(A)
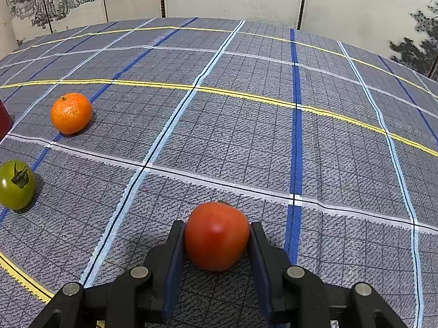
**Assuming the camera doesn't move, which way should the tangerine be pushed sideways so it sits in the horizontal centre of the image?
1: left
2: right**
2

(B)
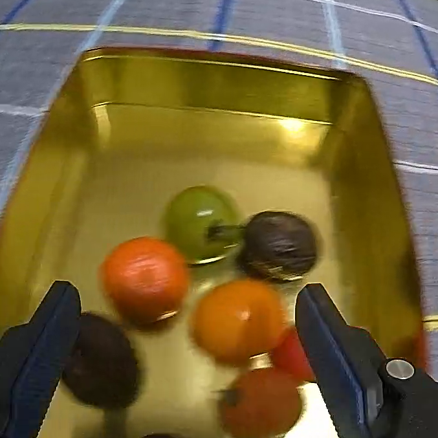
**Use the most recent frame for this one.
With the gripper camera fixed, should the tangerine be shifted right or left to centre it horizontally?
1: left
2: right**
2

